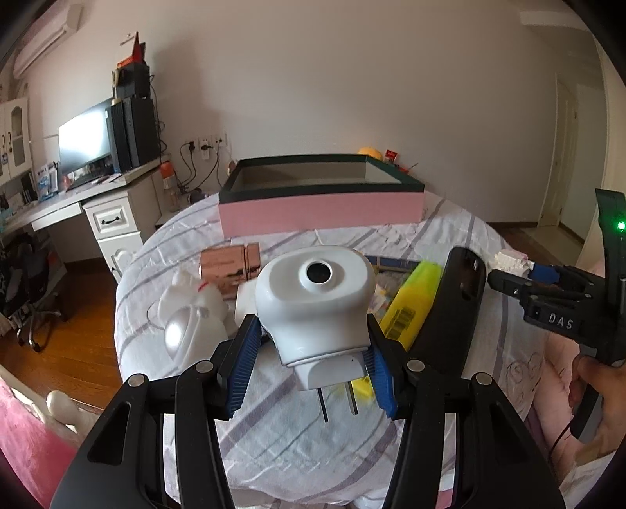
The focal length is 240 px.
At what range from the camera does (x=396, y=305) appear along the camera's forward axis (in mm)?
150

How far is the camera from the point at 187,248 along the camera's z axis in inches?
10.55

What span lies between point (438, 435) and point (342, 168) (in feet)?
1.654

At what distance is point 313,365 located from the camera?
8.5 centimetres

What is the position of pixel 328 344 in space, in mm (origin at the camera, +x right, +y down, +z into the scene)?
(8, 32, 85)

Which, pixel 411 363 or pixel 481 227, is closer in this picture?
pixel 411 363

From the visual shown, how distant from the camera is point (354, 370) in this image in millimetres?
88

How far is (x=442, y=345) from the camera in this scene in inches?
5.06

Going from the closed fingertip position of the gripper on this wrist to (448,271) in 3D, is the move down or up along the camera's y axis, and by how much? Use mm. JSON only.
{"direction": "up", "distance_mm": 23}

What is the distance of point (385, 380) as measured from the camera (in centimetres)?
7.2

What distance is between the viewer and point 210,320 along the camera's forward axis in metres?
0.137

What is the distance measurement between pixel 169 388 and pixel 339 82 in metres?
1.475

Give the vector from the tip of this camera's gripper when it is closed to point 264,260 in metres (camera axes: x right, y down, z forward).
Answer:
(-0.044, -0.032, 0.116)

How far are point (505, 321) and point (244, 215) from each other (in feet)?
0.991

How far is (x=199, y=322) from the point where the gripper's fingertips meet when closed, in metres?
0.065

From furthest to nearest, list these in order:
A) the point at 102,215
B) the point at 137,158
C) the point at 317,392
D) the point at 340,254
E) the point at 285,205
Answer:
the point at 137,158 > the point at 102,215 > the point at 285,205 > the point at 317,392 > the point at 340,254

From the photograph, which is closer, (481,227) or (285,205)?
(285,205)

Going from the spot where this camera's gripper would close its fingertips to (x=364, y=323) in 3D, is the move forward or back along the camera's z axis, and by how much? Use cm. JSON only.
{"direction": "back", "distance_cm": 3.9}

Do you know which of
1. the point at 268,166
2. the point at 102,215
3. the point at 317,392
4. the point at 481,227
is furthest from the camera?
the point at 102,215

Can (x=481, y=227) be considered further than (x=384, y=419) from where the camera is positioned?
Yes

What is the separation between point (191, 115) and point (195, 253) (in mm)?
1225

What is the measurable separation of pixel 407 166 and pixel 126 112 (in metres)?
1.663

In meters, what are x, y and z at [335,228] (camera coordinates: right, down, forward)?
(0.036, -0.037, 0.308)

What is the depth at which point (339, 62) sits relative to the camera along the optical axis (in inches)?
40.33

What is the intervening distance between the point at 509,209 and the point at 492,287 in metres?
2.563

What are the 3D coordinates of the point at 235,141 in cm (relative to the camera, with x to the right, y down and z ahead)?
(-40.0, -64.3, 119.4)

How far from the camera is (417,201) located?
0.309 meters
